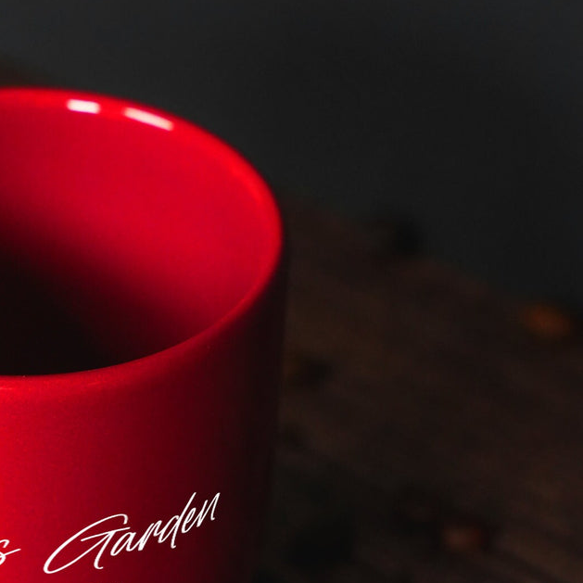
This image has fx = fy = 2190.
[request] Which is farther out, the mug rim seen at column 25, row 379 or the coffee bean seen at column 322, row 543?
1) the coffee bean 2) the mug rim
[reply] 1) the coffee bean
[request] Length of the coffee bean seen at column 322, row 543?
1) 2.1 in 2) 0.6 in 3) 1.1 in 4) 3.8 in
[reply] 2) 0.6 in
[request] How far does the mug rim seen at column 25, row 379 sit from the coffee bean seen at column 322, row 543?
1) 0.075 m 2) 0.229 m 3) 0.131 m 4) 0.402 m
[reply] 3) 0.131 m
